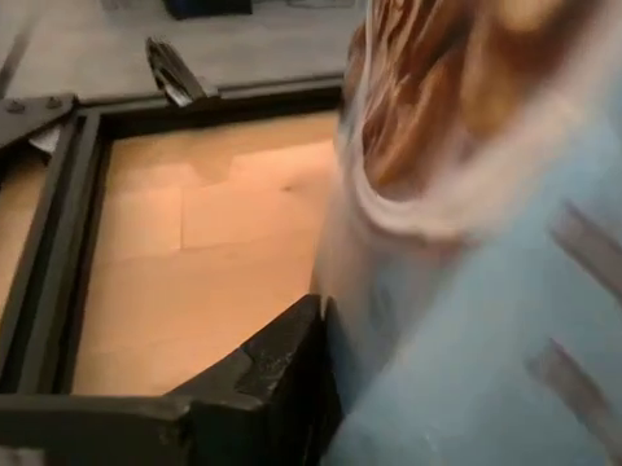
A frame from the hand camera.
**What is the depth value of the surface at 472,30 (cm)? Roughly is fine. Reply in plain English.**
The camera sees the surface at 472,30 at a depth of 7 cm.

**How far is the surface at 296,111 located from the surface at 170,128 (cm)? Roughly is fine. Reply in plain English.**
Straight-line distance, the surface at 296,111 to the surface at 170,128: 8 cm.

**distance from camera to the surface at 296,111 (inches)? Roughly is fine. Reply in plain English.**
The surface at 296,111 appears at a camera distance of 11 in.

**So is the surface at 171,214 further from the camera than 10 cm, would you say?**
Yep.

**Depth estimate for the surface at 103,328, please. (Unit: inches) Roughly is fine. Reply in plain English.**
The camera sees the surface at 103,328 at a depth of 7 in.

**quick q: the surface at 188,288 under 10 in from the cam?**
Yep.

